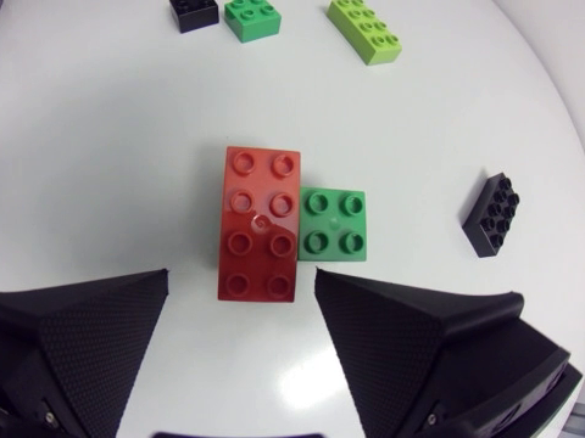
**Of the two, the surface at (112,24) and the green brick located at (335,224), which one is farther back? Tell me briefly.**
Looks like the surface at (112,24).

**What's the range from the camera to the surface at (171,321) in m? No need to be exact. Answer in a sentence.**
It's roughly 0.13 m from the lens.

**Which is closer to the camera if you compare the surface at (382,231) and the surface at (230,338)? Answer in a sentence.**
Pretty sure it's the surface at (230,338).

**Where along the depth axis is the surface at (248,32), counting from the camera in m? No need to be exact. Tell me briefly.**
About 0.16 m.

